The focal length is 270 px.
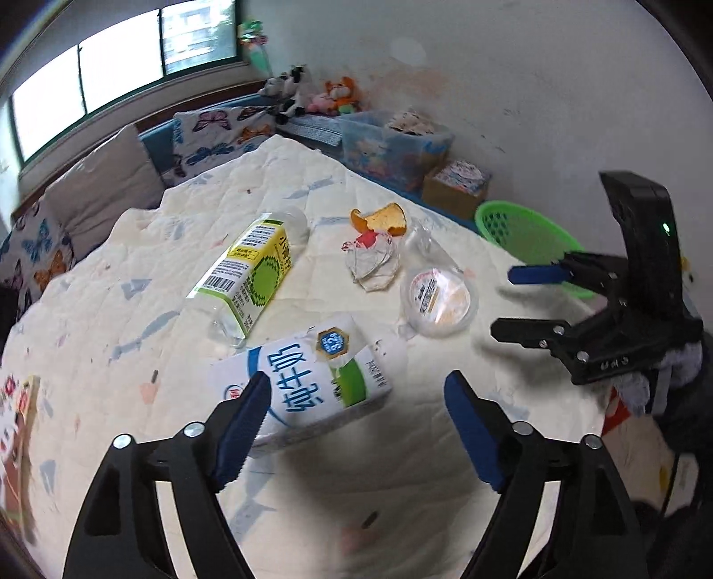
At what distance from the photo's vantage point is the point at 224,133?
3.706 ft

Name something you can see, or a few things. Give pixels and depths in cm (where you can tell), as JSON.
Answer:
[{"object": "clear bottle", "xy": [254, 271]}, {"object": "pale quilt", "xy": [134, 276], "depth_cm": 27.7}, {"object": "clear plastic lidded cup", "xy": [439, 299]}, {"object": "crumpled wrapper", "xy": [372, 262], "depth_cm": 24.5}]

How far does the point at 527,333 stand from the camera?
149 millimetres

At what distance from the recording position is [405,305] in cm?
23.6

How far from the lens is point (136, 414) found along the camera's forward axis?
0.562 ft

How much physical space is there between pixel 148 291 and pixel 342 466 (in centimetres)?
29.0

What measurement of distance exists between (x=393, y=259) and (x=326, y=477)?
195 millimetres

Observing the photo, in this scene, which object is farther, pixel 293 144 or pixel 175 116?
pixel 175 116

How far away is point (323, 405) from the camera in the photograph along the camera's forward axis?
15.4 centimetres

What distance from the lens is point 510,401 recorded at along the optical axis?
0.636 ft

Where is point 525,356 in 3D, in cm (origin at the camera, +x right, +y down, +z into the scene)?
(16.1, 5.1, 22.1)

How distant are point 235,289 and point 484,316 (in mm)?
228

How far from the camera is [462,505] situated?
0.468 ft

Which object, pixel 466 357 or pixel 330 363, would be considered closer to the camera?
pixel 330 363

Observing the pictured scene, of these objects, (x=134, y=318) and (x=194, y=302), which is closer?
(x=194, y=302)

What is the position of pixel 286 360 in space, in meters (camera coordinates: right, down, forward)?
(-0.045, 0.038, 0.172)

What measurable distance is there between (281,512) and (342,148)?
132.1 centimetres

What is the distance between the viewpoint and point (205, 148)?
43.39 inches
